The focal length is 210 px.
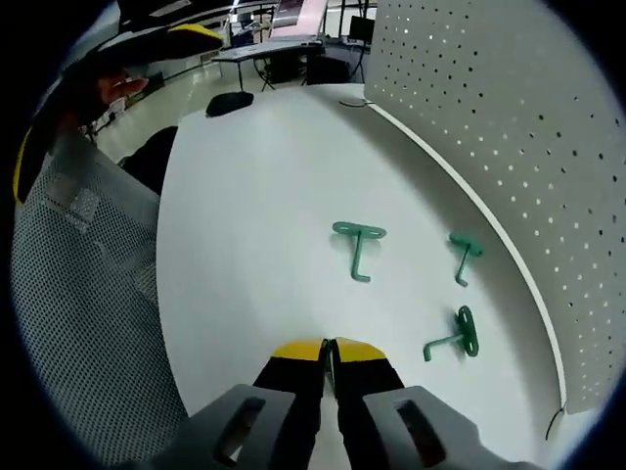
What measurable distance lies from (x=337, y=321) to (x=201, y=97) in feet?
12.521

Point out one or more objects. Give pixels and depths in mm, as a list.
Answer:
- plate [457,333]: 136 mm

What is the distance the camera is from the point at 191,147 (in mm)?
251

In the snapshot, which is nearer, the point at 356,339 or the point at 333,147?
the point at 356,339

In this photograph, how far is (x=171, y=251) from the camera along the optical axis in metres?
0.159

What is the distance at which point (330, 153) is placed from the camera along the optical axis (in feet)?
0.798

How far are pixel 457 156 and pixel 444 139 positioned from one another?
3.1 centimetres

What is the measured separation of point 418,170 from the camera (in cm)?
24.0

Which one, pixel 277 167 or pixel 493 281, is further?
pixel 277 167

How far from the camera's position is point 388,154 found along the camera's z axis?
253 millimetres

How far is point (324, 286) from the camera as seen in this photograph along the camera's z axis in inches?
6.07

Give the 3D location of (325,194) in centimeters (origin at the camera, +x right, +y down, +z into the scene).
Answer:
(0.0, -4.7, 20.4)

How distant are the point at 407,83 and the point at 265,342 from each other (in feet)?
1.236

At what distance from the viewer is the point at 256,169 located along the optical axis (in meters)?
0.221

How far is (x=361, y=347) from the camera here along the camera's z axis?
0.088 metres

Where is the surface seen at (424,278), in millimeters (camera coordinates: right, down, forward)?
(85, 32, 162)

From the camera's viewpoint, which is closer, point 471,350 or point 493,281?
point 471,350

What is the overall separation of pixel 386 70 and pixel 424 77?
0.088 m
